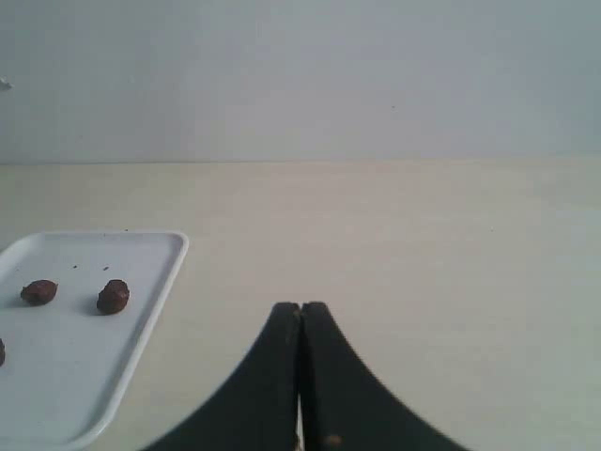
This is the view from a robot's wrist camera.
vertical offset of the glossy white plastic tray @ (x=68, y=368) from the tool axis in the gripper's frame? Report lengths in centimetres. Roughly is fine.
down by 17 centimetres
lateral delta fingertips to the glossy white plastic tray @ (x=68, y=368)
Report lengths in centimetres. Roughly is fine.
left by 18 centimetres
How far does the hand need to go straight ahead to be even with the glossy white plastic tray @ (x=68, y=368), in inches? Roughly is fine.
roughly 8 inches
